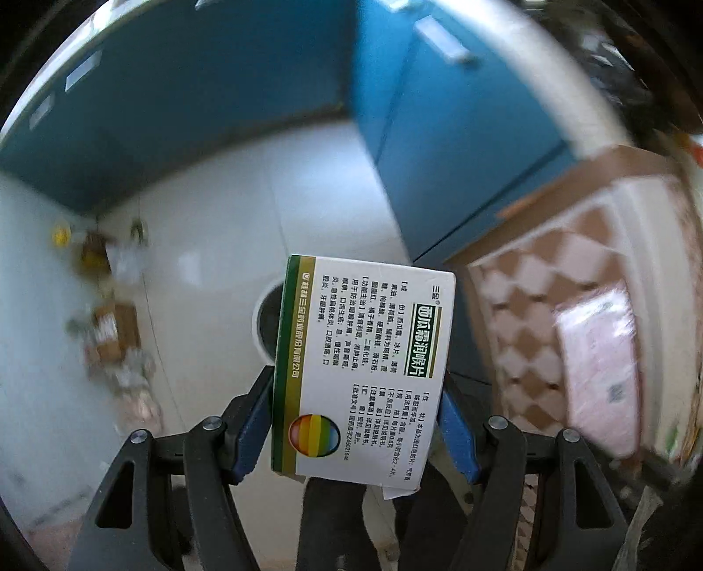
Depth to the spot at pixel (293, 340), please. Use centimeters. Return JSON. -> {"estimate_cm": 9.3}
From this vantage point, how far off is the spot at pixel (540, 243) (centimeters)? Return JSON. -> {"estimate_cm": 23.9}
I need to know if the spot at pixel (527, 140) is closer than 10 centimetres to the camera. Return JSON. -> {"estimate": false}
